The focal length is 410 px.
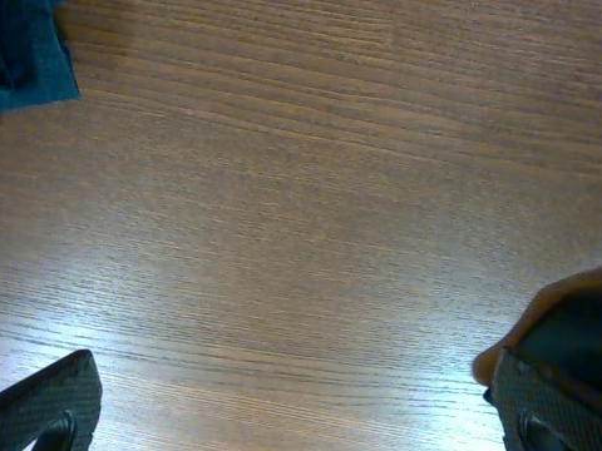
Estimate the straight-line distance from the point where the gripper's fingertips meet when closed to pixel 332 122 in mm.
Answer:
147

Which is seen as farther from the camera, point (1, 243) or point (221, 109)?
point (1, 243)

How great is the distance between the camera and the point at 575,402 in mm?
68

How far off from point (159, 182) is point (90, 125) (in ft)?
0.155

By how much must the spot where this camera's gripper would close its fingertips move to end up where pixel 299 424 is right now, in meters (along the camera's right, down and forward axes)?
(0.000, 0.103, 0.185)

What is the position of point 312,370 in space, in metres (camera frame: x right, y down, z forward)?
(0.008, 0.094, 0.264)

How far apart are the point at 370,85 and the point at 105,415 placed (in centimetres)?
28.4

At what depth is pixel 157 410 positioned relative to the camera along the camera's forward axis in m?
0.285

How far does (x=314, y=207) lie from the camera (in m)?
0.228

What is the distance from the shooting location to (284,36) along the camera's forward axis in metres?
0.201

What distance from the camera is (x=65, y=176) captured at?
23.2cm

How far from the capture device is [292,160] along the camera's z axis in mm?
220

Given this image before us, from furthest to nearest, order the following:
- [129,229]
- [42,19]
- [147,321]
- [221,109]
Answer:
[147,321]
[129,229]
[221,109]
[42,19]

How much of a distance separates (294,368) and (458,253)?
12.6 cm

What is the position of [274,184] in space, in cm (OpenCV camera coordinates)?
(-1.5, -2.2, 22.5)

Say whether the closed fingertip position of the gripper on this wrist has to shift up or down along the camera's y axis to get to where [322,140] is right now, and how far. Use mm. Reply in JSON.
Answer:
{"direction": "up", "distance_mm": 79}

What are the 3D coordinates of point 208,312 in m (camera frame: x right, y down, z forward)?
(-0.058, 0.055, 0.255)

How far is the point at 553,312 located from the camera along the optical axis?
0.777 ft

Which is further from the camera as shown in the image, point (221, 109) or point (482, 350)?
point (482, 350)

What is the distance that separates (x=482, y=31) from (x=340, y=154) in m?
0.089

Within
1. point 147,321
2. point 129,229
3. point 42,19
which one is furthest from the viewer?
point 147,321

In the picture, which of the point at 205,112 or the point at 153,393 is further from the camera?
the point at 153,393

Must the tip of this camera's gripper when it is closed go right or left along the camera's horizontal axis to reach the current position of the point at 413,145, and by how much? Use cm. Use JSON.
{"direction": "right", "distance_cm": 6.0}

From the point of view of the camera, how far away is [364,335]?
9.95 inches

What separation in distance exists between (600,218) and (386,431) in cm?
18.7

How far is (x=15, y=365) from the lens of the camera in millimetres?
280
